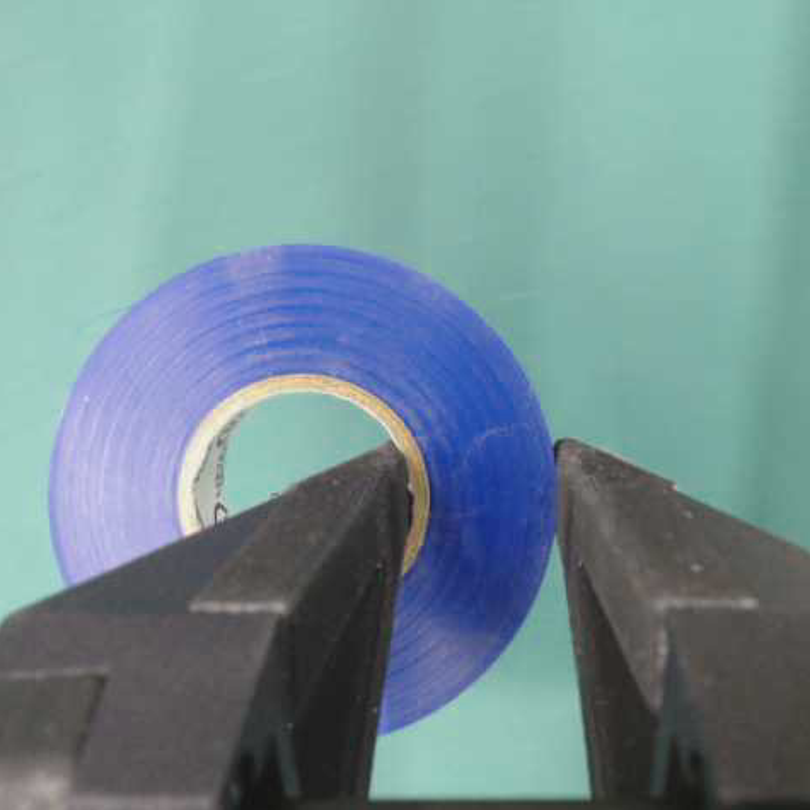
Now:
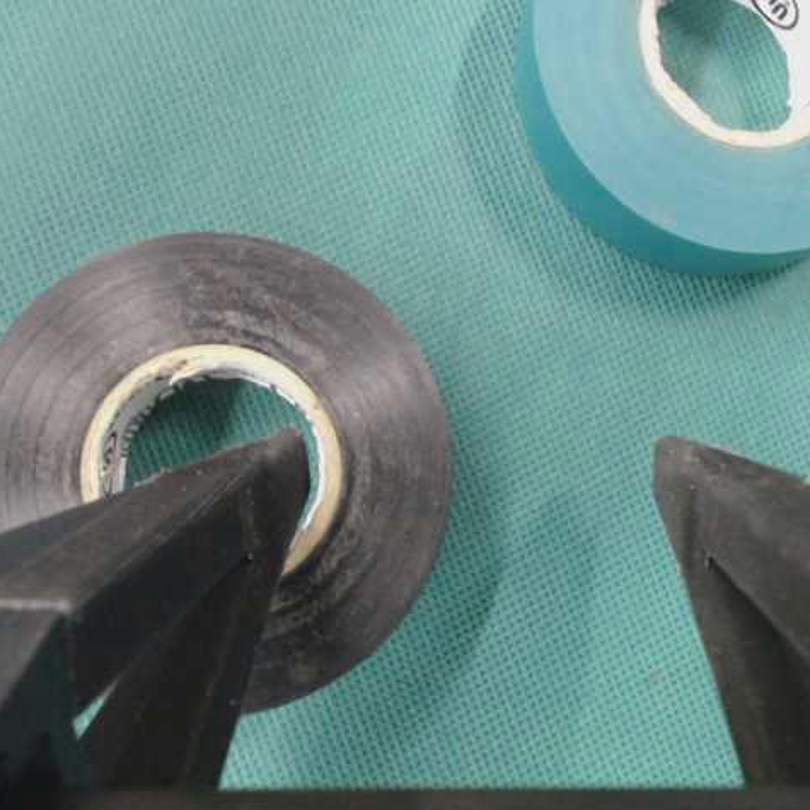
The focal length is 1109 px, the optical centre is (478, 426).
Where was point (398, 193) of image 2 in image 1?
out of view
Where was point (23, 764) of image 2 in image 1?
on the gripper
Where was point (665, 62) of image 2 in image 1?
out of view
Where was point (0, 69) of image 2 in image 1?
out of view
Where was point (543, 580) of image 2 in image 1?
out of view
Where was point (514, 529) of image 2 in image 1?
out of view
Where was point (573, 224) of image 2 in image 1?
out of view
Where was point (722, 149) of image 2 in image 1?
out of view
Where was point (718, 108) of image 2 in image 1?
out of view
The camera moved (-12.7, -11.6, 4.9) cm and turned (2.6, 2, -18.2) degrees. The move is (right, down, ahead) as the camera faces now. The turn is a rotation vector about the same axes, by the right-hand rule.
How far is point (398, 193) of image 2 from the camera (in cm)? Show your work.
Match in image 1: out of view, so can't triangulate
Depth by eye ≈ 18.3 cm
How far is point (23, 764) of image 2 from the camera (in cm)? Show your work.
Match in image 1: it moves with the camera, so can't triangulate
Depth by eye ≈ 8.1 cm
